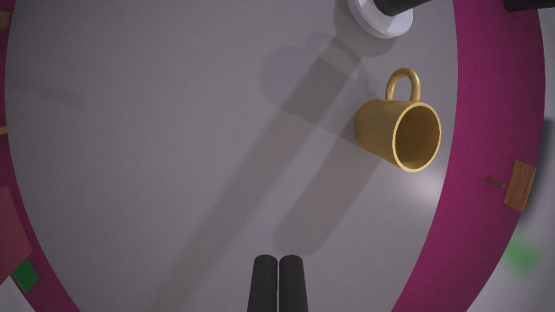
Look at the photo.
Estimate the left/right move needed to align the gripper with the mug near (411, 129). Answer in inches. Just the number. Count left as positive.
Answer: -6.2
Using the camera on the wrist, should the hand be nudged up or down to point right at the mug near (411, 129)?
Answer: up
Gripper pointing at the spot at pixel (274, 248) with under 2 inches of offset from its axis?
Answer: No.
Give the along-axis distance from the fingertip plane to the mug near (411, 129). Answer in inches. Just the number.
Answer: 5.6
What horizontal-and-vertical displacement aligns the gripper with the spot at pixel (401, 250), in inches? Just the number. Positive means left and up.
Answer: [-8.6, -6.8]
